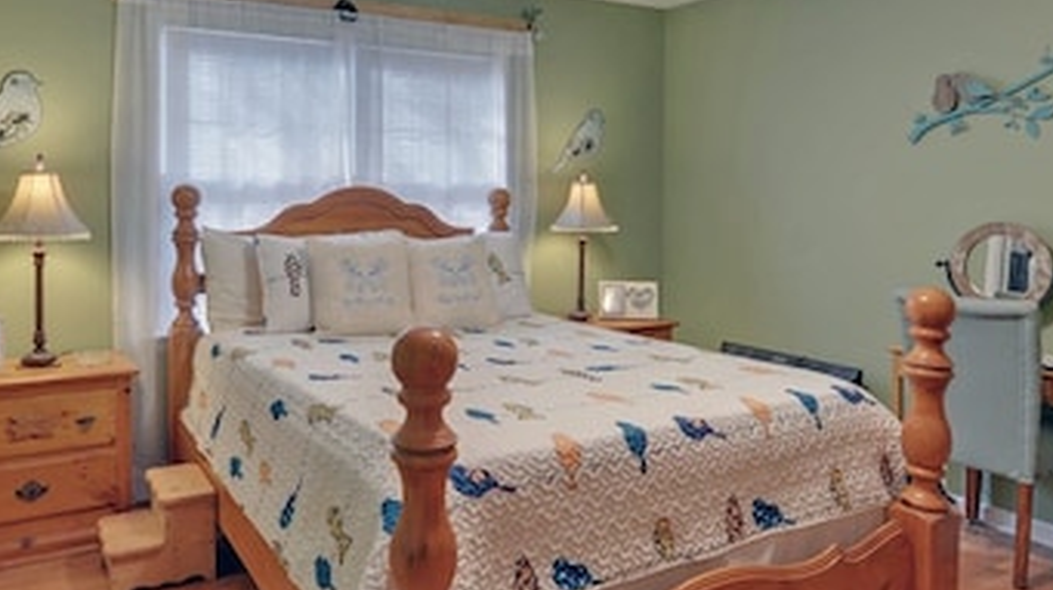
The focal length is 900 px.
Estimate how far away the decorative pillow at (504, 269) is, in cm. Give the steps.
Edges: (495, 230), (519, 318)
True size ≈ 39.6 cm
Size in the image = √((519 - 495)² + (318 - 230)²) = 91 px
Depth = focal length · true size / size in the image = 900 · 39.6 / 91 = 391.6 cm
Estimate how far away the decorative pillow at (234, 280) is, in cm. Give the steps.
Edges: (226, 231), (235, 331)
True size ≈ 39.3 cm
Size in the image = √((235 - 226)² + (331 - 231)²) = 100 px
Depth = focal length · true size / size in the image = 900 · 39.3 / 100 = 353.7 cm
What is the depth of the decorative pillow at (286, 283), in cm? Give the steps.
Edges: (279, 235), (288, 332)
True size ≈ 37.5 cm
Size in the image = √((288 - 279)² + (332 - 235)²) = 97 px
Depth = focal length · true size / size in the image = 900 · 37.5 / 97 = 347.9 cm
